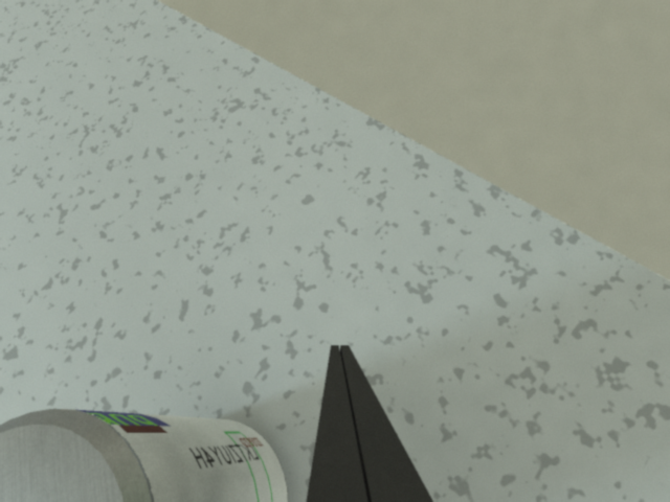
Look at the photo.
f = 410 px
In its own frame, the gripper should go toward the spot at pixel (304, 410) by 1.6cm left and 4.2cm down.
Going by the hand-eye camera, the hand must shift toward the spot at pixel (290, 406) down.
The depth of the spot at pixel (490, 246) is 21.6cm.
Going by the hand-eye camera, the hand must shift toward the spot at pixel (490, 246) up.
The forward distance from the fingertips along the tool axis to the spot at pixel (290, 406) is 2.9cm.
From the viewpoint of this photo, the spot at pixel (304, 410) is 20.1cm away.
